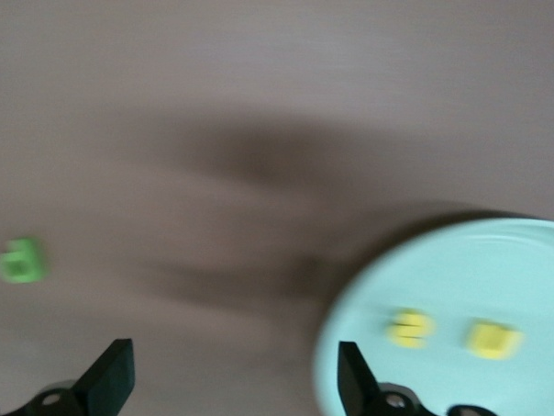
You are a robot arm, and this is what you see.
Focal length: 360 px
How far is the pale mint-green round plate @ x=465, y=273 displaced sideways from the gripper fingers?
0.134 m right
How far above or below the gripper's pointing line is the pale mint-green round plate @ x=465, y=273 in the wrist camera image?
0.023 m up
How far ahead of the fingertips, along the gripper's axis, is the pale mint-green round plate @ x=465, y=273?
0.051 m
